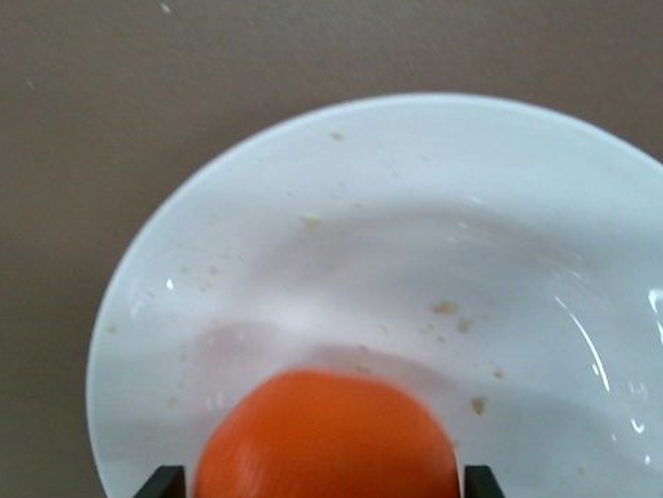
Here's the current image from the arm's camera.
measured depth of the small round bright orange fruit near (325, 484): 129 millimetres
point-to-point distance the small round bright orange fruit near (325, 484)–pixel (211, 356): 83 millimetres
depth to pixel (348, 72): 175 millimetres
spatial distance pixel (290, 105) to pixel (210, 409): 116 millimetres
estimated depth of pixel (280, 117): 182 millimetres
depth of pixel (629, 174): 147 millimetres
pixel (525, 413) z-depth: 196 millimetres
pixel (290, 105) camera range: 181 millimetres
